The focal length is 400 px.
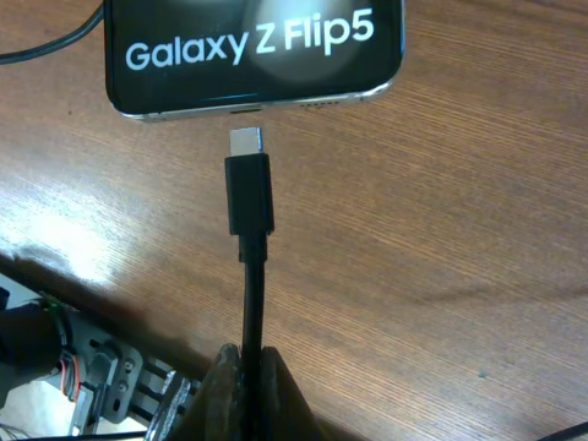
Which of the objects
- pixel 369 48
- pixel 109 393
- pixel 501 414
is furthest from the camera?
pixel 109 393

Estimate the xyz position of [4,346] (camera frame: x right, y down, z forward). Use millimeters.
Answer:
(-205, 89, 261)

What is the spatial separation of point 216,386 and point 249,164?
0.148ft

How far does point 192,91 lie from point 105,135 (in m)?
0.309

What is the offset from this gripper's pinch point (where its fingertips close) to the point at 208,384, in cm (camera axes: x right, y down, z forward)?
(-0.6, -0.5, -2.3)

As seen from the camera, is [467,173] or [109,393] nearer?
[467,173]

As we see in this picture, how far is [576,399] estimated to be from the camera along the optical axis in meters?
0.273

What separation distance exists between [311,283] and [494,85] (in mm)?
188

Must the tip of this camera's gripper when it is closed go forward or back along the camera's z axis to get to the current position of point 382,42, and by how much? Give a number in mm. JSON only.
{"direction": "back", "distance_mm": 17}

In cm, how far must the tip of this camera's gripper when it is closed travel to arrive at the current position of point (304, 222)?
21.8

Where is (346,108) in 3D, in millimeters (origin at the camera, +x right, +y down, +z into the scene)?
(38, -84, 304)

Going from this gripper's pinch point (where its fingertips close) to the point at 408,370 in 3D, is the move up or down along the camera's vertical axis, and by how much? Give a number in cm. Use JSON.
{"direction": "down", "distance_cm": 7.3}

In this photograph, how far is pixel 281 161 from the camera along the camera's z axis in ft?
1.029

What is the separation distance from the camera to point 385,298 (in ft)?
0.974

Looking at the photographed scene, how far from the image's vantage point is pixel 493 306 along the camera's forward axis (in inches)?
11.13

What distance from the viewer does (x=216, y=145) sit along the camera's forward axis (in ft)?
1.067

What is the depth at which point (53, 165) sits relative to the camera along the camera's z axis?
0.359 m

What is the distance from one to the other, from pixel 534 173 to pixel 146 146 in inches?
11.68

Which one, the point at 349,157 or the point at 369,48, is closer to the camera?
the point at 369,48

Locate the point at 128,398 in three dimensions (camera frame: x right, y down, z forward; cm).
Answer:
(-13.2, 14.2, 30.4)

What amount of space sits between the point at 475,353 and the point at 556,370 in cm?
4.8

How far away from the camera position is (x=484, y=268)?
0.284 m

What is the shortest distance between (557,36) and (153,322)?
0.366 meters

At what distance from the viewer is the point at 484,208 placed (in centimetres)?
28.4

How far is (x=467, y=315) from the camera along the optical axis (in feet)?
0.938

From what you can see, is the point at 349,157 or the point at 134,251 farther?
the point at 134,251

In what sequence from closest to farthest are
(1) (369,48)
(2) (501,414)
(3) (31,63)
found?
(1) (369,48)
(2) (501,414)
(3) (31,63)
